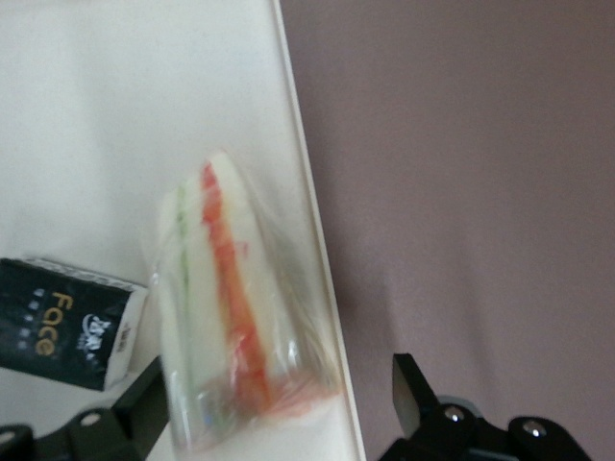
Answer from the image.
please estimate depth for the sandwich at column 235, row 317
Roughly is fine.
Maybe 6 inches.

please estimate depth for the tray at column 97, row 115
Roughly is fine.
Maybe 9 inches.

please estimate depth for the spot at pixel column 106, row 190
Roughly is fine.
Maybe 9 inches.

